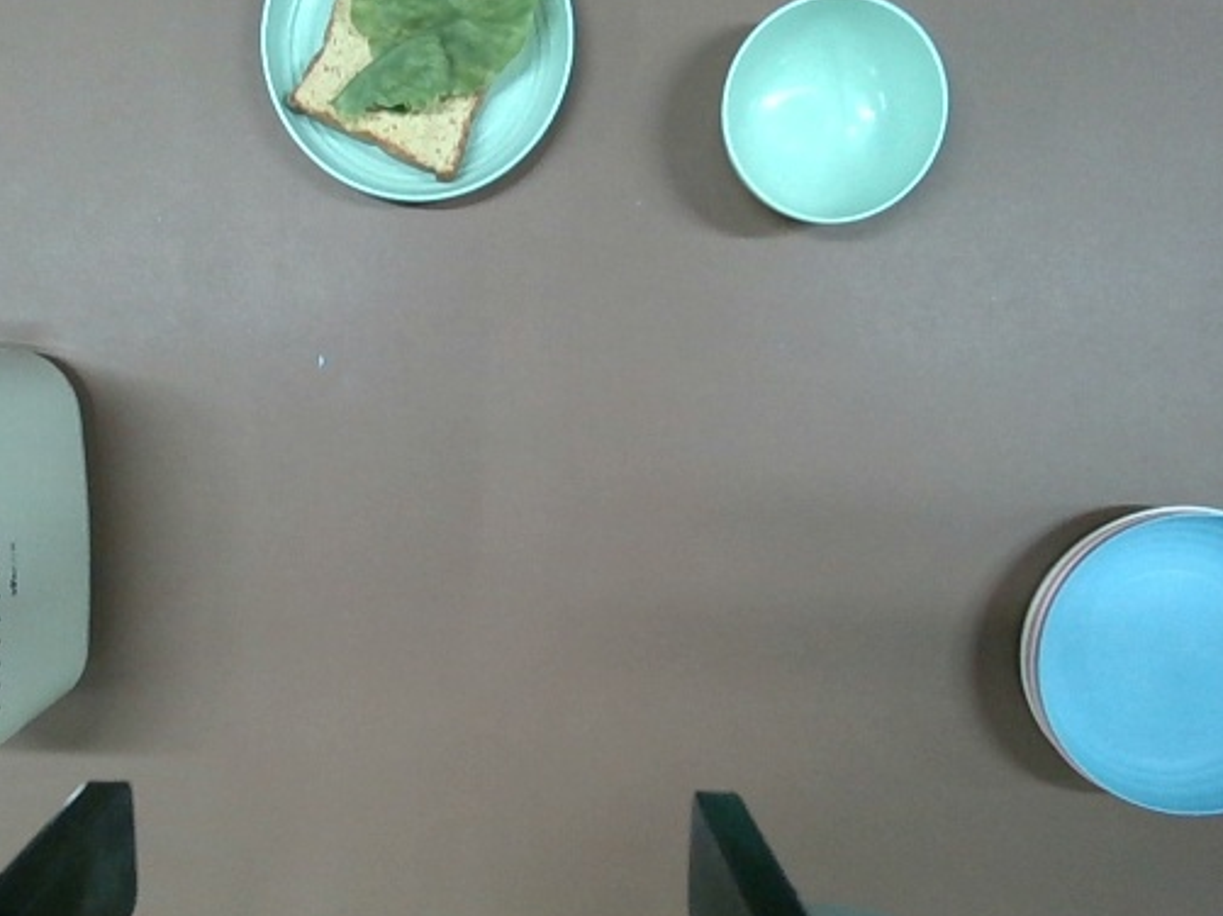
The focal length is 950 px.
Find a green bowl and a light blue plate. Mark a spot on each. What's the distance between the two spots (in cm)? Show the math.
Green bowl: at (836, 84), depth ≈ 59.6 cm
Light blue plate: at (517, 115), depth ≈ 60.9 cm
Difference in the image plane ≈ 20.3 cm
Depth difference = 60.9 - 59.6 = 1.3 cm
Straight-line distance = sqrt(difference in the image plane^2 + depth difference^2) = sqrt(20.3^2 + 1.3^2) = 20.3 cm
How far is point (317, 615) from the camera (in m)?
0.67
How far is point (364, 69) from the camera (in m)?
0.59
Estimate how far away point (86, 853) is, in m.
0.13
